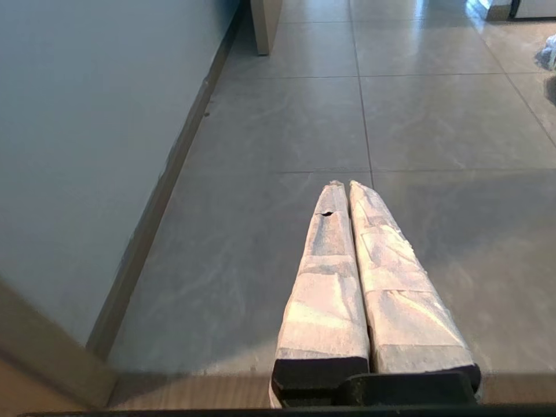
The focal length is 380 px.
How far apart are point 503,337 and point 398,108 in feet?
2.916

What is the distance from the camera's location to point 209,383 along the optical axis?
0.737m

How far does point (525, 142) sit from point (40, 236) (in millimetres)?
1309

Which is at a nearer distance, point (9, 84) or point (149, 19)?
point (9, 84)

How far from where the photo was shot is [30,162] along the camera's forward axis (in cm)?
62.3

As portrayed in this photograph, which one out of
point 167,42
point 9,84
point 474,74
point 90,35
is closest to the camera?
point 9,84

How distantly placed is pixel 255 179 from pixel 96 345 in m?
0.595

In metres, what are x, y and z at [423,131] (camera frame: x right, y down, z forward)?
(0.492, -0.261, 1.243)

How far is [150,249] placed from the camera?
3.247ft

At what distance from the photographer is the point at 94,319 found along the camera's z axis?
77.3 cm

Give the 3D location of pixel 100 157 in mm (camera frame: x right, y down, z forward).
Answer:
(-358, -102, 807)

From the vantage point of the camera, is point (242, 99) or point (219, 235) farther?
point (242, 99)

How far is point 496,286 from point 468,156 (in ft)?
1.566

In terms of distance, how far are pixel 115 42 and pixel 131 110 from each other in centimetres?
14.7

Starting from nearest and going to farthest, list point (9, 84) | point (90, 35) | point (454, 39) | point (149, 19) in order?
point (9, 84)
point (90, 35)
point (149, 19)
point (454, 39)

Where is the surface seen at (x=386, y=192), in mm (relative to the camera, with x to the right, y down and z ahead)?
(303, -44, 1038)

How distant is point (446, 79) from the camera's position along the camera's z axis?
147.3cm

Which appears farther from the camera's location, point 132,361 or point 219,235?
point 219,235

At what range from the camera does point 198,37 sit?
1.422 metres

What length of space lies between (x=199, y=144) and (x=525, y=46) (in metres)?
1.511

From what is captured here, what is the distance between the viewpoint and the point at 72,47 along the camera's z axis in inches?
28.37

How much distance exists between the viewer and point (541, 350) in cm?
70.1

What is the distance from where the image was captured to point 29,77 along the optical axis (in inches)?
24.54
